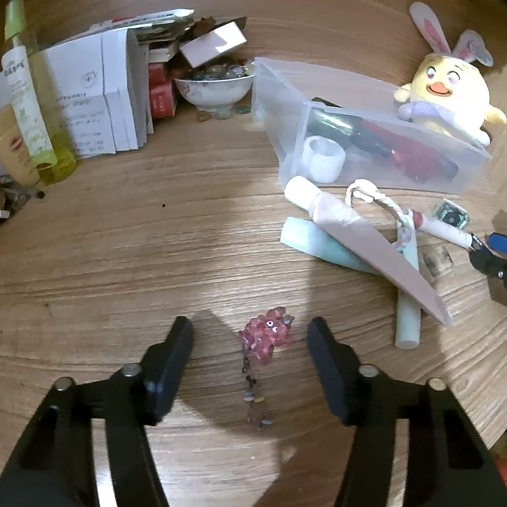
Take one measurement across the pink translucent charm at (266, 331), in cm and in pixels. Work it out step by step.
Real size: about 2.1 cm
Edges: (254, 317), (279, 346)
Size in pixels = sqrt((279 - 254)^2 + (346 - 317)^2) = 38 px
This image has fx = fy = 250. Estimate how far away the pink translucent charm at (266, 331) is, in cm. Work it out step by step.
Depth = focal length * real size / size in pixels = 250 * 2.1 / 38 = 13.8 cm
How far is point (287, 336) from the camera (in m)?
0.128
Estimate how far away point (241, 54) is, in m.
0.267
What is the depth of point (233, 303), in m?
0.137
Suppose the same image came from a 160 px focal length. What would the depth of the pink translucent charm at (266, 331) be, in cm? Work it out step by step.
Depth = focal length * real size / size in pixels = 160 * 2.1 / 38 = 8.8 cm
